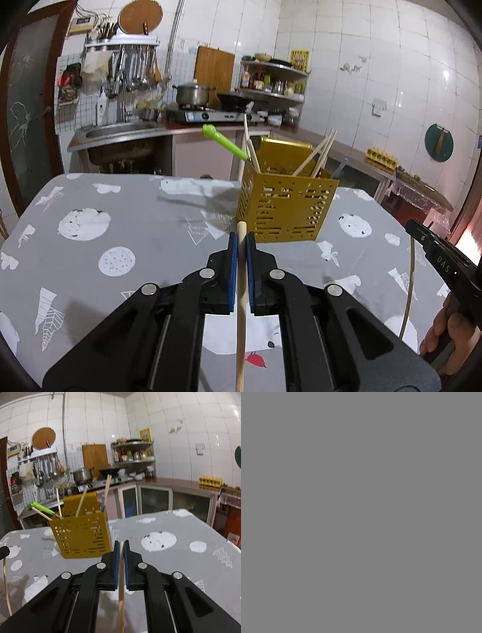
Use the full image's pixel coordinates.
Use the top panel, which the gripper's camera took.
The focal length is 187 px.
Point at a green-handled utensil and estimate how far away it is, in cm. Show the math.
Location: (222, 140)
Edge pixels: (202, 126), (249, 156)
Size in pixels = sqrt((249 - 202)**2 + (156 - 126)**2) = 56 px
True size ~ 8.2 cm
Depth = focal length * true size / size in pixels = 187 * 8.2 / 56 = 27.4 cm
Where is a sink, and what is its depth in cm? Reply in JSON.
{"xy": [120, 133], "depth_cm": 79.0}
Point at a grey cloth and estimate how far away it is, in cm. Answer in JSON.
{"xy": [135, 235], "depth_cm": 27.2}
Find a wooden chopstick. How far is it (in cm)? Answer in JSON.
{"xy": [241, 302], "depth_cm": 10.0}
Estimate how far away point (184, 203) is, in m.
0.375
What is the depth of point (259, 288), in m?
0.072
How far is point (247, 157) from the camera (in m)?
0.283
